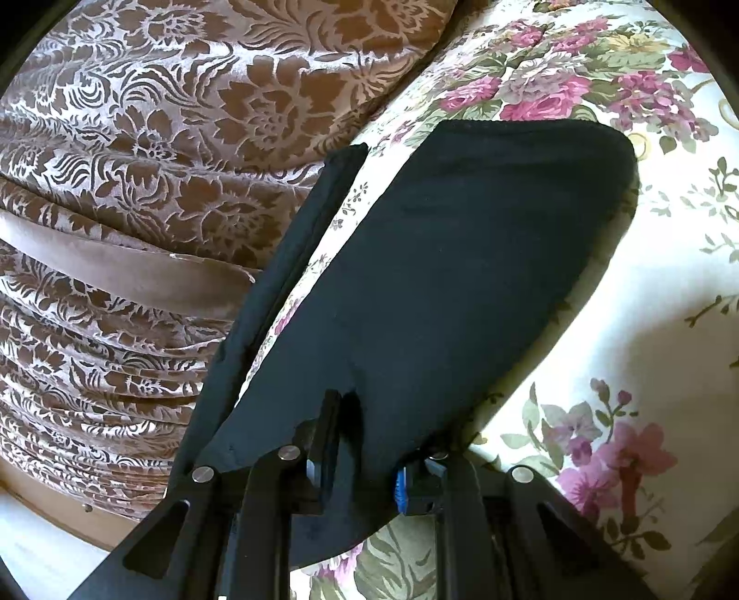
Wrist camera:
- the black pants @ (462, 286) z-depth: 9.5 centimetres.
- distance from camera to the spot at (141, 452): 52.4 centimetres.
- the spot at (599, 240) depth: 6.5 centimetres.
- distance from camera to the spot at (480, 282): 9.0 centimetres.
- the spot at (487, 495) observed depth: 6.1 centimetres.
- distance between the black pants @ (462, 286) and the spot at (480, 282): 0.7 centimetres.
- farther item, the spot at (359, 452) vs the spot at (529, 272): The spot at (359, 452).
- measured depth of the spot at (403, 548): 7.3 centimetres.
